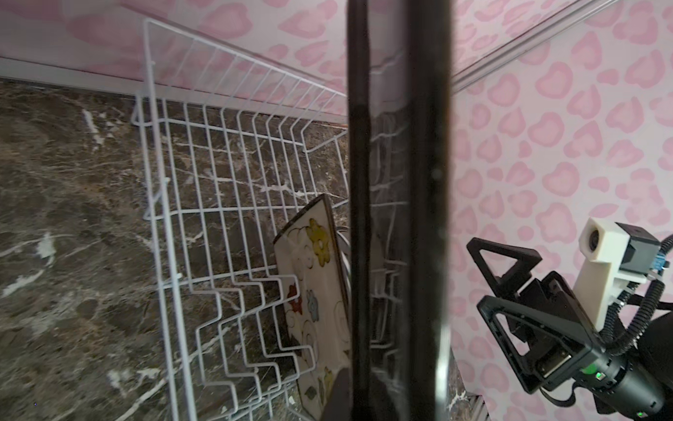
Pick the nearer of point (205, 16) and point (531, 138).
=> point (205, 16)
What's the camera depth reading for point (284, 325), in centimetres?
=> 49.1 cm
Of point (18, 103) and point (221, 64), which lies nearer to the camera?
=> point (18, 103)
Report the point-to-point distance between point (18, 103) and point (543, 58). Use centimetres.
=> 85.5 cm
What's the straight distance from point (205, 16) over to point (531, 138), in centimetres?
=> 67.9 cm
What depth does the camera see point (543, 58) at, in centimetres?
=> 66.8 cm
